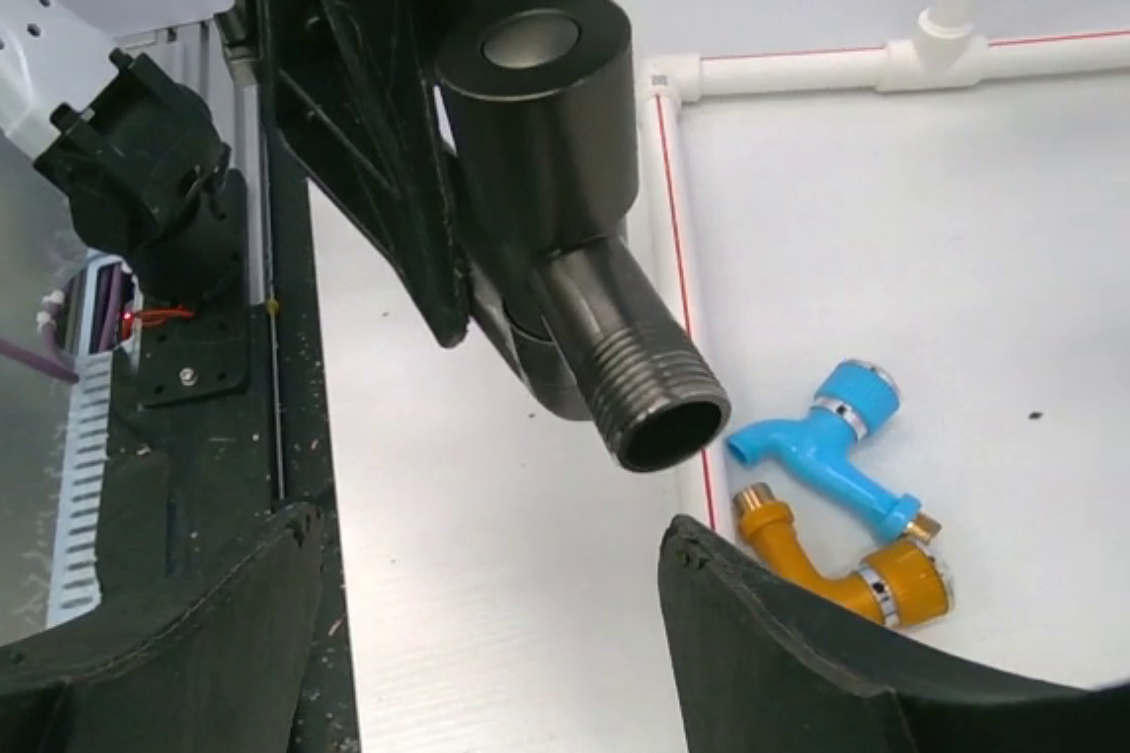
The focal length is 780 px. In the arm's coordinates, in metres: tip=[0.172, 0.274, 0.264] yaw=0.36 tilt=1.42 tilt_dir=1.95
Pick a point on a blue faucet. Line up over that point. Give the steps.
Blue faucet: pixel (856, 400)
Spot straight below the gripper: (544, 748)
Offset right in the picture ≈ 0.166 m
Offset up in the picture ≈ 0.161 m
Picture right, in the arm's axes = (cos(yaw), sin(yaw)) = (cos(0.36), sin(0.36)) = (0.936, 0.352)
Picture up, in the arm's axes = (-sin(yaw), cos(yaw)) = (-0.352, 0.936)
Move = offset right × picture right + offset up × picture up = 0.166 × (0.936, 0.352) + 0.161 × (-0.352, 0.936) = (0.099, 0.209) m
Target = tip + move = (0.172, 0.274) + (0.099, 0.209) = (0.271, 0.483) m
Distance to move = √(0.099² + 0.209²) = 0.231 m
Lined up before the move (within 0.02 m)? 0.231 ≥ 0.02, so no
